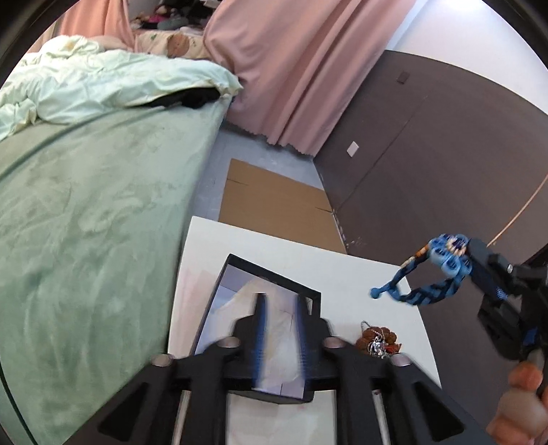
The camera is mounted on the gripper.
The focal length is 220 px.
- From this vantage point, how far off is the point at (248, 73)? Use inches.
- 49.2in
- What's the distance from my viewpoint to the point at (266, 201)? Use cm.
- 115.7cm
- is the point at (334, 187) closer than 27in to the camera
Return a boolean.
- False
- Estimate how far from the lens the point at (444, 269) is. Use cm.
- 10.7cm
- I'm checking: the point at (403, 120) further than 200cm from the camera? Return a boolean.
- False
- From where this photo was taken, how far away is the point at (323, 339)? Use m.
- 0.077m
